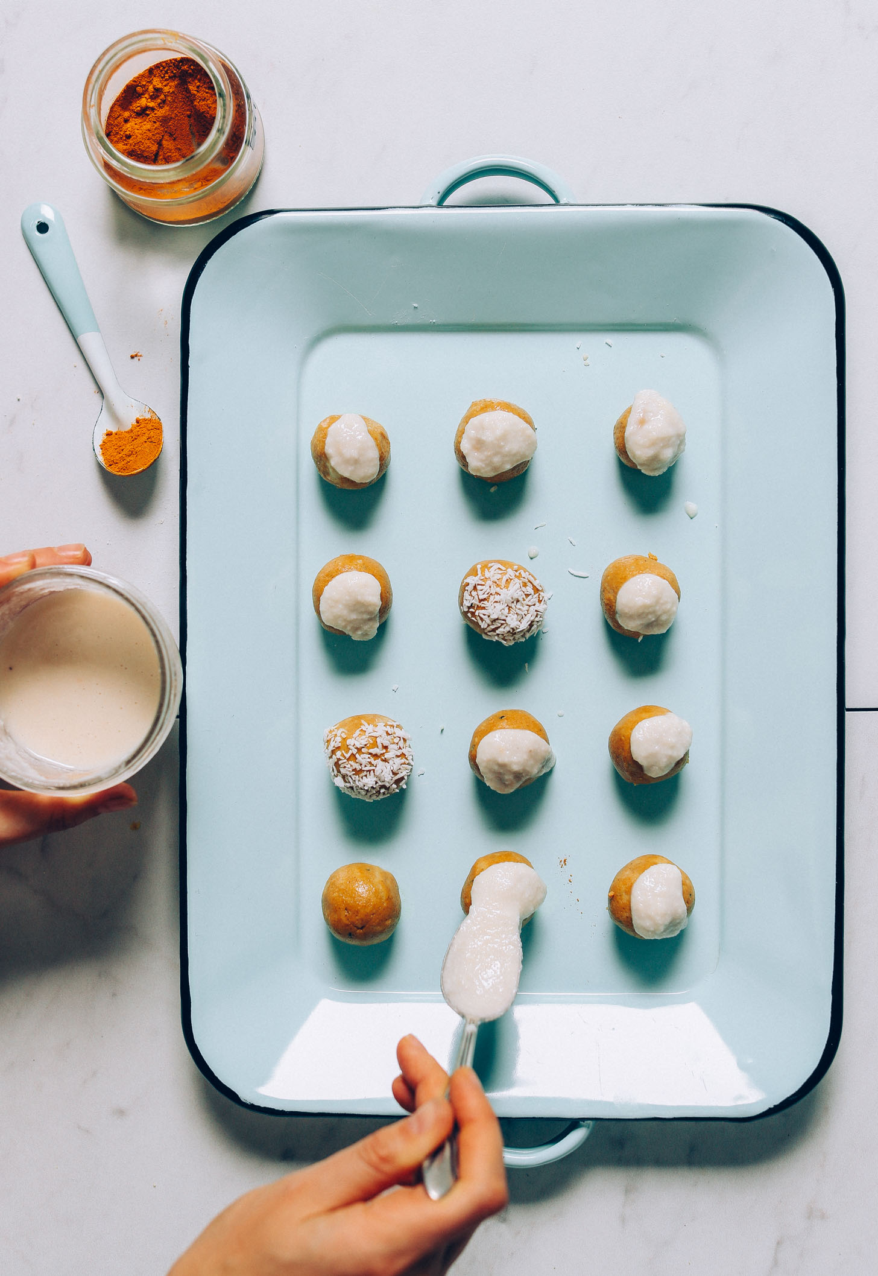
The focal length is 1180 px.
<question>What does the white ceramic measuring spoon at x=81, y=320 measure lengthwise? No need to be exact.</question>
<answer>5 inches.</answer>
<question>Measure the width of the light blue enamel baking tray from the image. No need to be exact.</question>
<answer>10 inches.</answer>
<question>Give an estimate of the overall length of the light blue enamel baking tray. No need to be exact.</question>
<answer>15 inches.</answer>
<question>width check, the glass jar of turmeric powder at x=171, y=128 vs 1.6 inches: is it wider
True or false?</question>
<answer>True.</answer>
